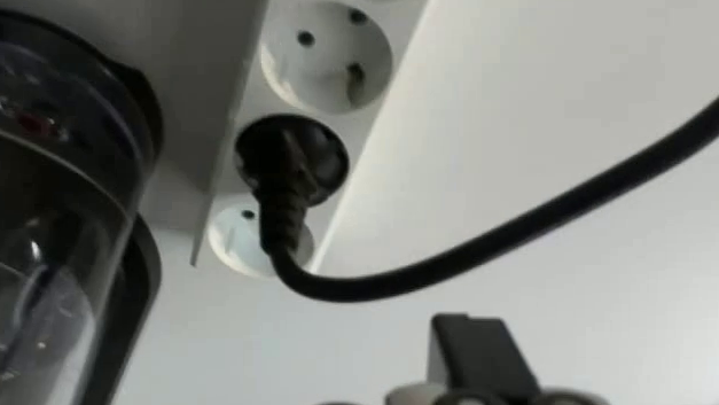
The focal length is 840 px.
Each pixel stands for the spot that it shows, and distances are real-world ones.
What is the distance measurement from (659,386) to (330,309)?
0.17 meters

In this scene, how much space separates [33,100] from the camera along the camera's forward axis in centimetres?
26.9

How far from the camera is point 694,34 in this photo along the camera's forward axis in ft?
0.96

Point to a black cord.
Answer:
(592, 193)

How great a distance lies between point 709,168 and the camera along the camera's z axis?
0.33 meters

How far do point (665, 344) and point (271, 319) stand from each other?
0.620 feet

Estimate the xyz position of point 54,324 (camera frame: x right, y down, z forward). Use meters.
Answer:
(-0.090, 0.036, 0.243)

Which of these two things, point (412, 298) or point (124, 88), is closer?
point (124, 88)

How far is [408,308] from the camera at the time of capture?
1.308ft

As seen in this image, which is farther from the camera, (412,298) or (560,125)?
(412,298)

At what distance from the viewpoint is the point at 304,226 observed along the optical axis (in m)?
0.31

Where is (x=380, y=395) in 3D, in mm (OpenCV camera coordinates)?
(11, 104, 448)

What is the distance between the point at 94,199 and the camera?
274 millimetres

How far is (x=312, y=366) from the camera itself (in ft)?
1.43

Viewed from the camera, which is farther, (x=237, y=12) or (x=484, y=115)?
(x=484, y=115)

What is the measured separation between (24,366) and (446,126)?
0.17 metres

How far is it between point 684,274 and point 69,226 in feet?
0.84

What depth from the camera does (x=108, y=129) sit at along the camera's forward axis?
286mm
